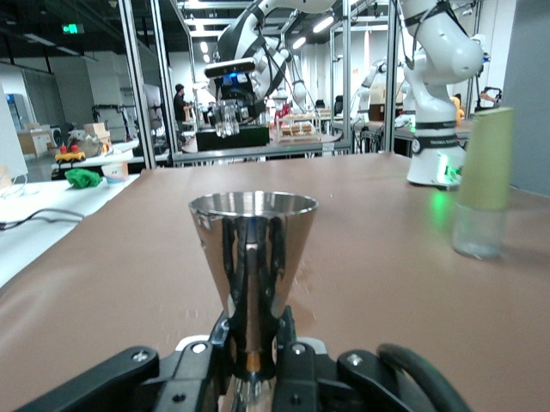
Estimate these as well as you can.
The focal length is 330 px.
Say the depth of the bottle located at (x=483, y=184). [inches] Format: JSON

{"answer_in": 20.3}

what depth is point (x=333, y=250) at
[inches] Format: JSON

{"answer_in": 24.2}

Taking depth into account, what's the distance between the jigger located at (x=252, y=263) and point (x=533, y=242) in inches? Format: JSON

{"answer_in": 26.5}

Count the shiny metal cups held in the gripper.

There is one shiny metal cup in the gripper.

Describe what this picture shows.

A black gripper holds a shiny metal jigger over a brown tabletop, with a green-topped clear container on the right and white robot arms and metal frames in the room behind.

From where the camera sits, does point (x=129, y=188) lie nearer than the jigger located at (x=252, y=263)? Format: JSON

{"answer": false}

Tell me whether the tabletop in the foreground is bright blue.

No, the tabletop is brown.

